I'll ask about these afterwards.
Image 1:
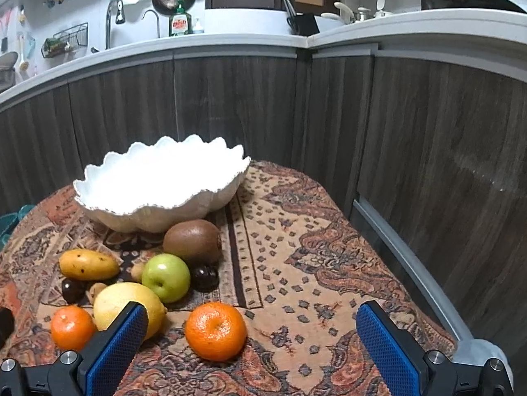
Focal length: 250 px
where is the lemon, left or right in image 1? left
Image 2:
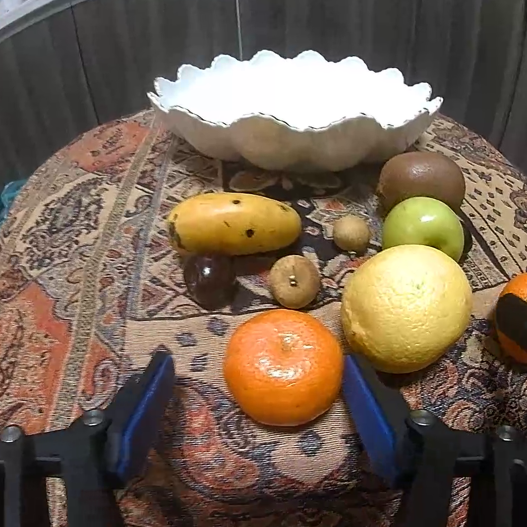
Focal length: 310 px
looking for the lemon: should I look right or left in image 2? right
